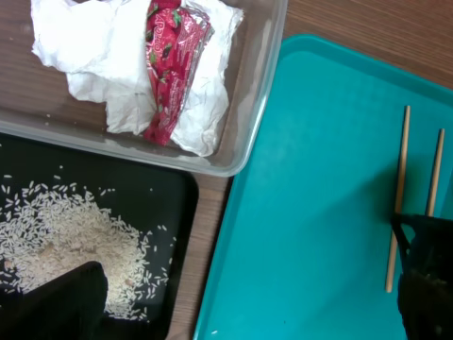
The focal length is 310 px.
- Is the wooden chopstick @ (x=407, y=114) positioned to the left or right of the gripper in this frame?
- right
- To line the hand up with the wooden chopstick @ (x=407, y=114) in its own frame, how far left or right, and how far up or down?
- right: 19.5 cm, then down: 3.4 cm
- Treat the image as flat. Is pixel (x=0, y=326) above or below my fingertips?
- below
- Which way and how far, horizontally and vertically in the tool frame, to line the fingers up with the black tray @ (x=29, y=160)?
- left: 21.7 cm, then down: 4.8 cm
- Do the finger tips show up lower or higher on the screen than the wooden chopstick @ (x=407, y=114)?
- lower
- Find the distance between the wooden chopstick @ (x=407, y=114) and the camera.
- 38.7 cm
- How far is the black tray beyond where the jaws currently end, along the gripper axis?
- 19.7 cm
